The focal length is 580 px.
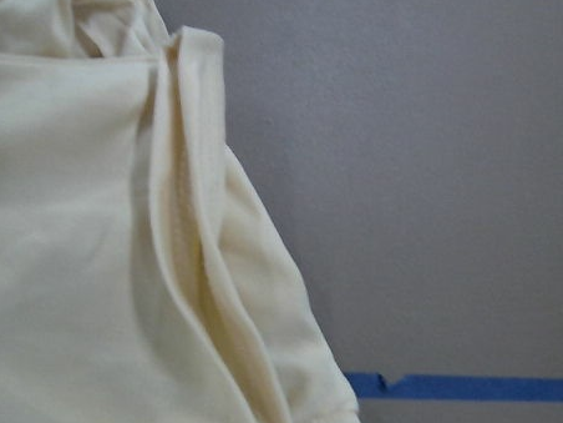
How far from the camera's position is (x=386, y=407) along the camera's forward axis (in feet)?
0.74

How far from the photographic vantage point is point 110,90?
0.728 ft

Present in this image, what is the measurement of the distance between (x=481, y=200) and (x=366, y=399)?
0.10 metres

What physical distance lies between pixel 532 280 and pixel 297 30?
0.15 meters

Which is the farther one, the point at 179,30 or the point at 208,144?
the point at 179,30

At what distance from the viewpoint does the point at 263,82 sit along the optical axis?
0.835 feet

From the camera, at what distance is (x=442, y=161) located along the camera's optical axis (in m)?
0.26

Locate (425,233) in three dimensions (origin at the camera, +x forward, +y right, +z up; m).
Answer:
(0.249, 0.063, -0.010)

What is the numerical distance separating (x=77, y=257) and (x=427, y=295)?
140mm

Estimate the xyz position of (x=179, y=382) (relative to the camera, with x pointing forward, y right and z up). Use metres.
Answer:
(0.197, -0.035, -0.058)

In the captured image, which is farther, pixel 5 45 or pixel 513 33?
pixel 513 33

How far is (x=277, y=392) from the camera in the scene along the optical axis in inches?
8.15

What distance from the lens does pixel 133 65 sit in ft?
0.76

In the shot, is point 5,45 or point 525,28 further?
point 525,28

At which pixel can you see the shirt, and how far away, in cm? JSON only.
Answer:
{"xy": [45, 291], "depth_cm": 19.8}

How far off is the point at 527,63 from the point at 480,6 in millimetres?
37

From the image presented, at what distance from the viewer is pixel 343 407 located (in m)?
0.21

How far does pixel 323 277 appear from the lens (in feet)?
0.77
